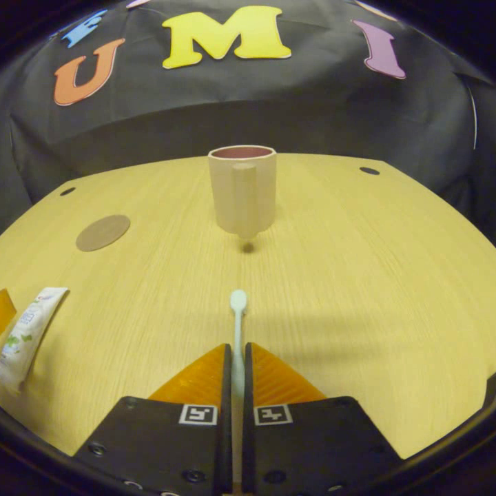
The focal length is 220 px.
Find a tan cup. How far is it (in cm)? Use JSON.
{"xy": [244, 162], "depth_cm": 20.2}
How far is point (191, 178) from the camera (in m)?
0.42
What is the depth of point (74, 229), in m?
0.31
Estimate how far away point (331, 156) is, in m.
0.53
